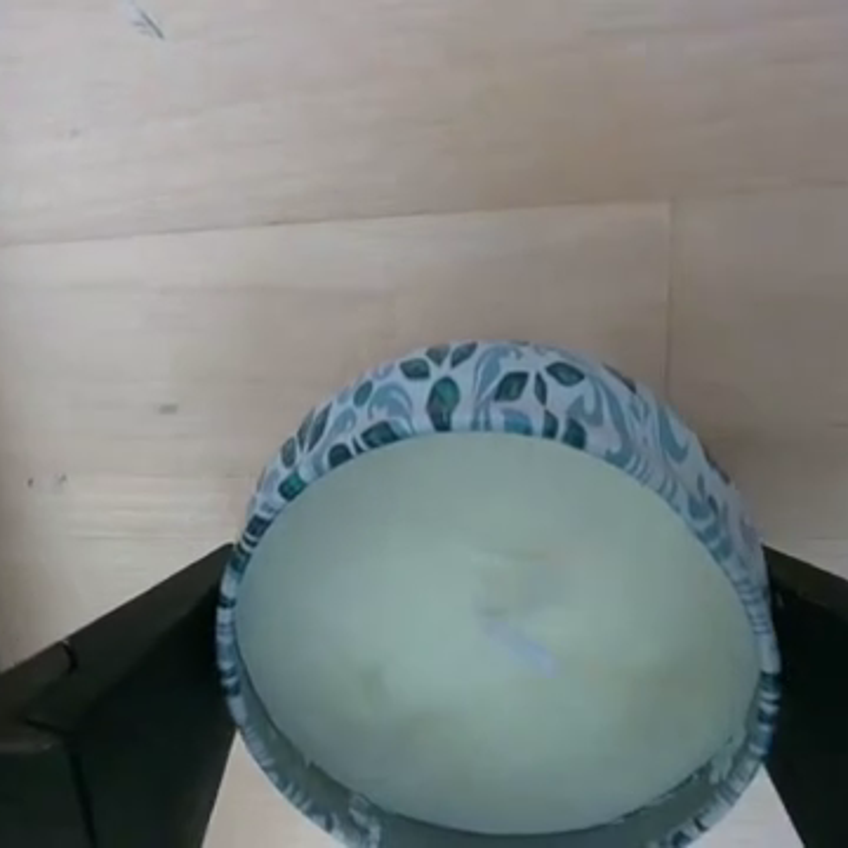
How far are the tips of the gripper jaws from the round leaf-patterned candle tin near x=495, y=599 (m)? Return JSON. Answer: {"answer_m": 0.027}
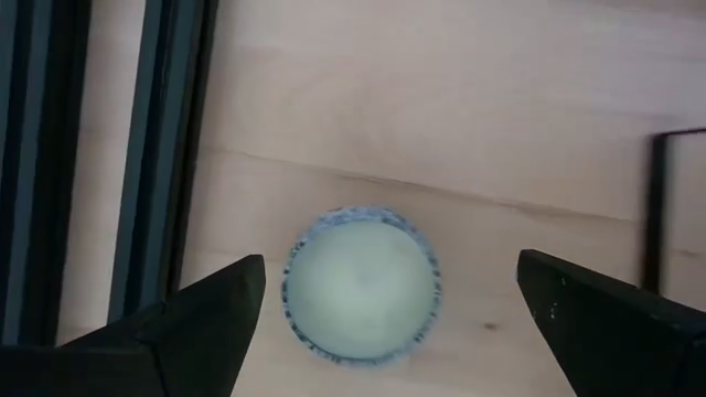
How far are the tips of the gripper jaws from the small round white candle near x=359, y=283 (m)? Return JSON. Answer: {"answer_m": 0.031}
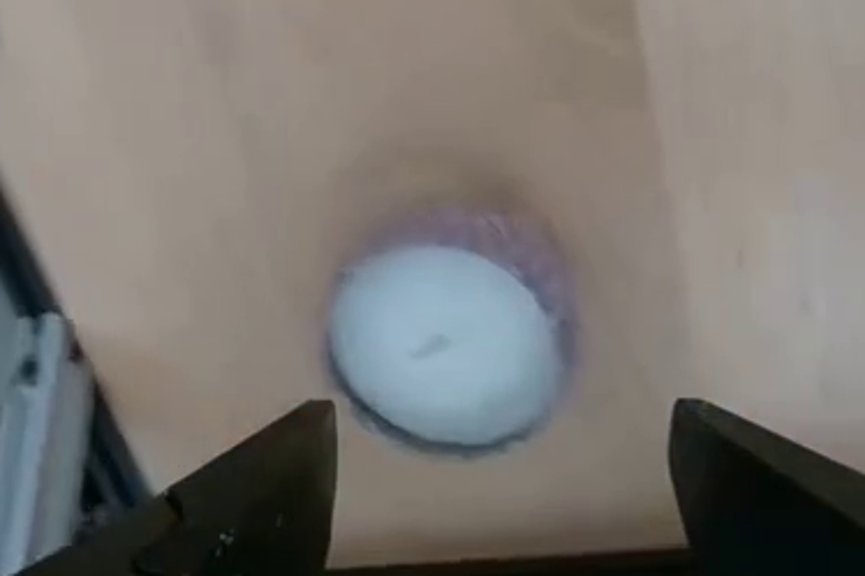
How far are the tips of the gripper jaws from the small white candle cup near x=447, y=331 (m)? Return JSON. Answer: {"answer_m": 0.071}
